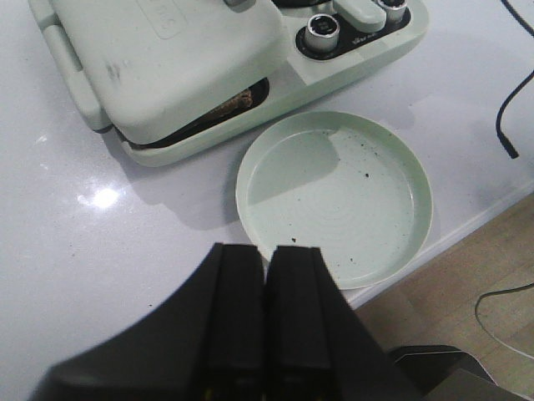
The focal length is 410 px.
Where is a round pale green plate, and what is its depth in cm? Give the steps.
Location: (329, 181)
Edge pixels: (242, 160), (427, 232)
Apparent span = √((427 - 242)² + (232 - 160)²) = 199 px
Actual span ≈ 18.5 cm
Depth = focal length · actual span / apparent span = 410 · 18.5 / 199 = 38.1 cm
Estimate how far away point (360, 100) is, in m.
0.458
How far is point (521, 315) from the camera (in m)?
1.148
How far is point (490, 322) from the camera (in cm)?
113.8
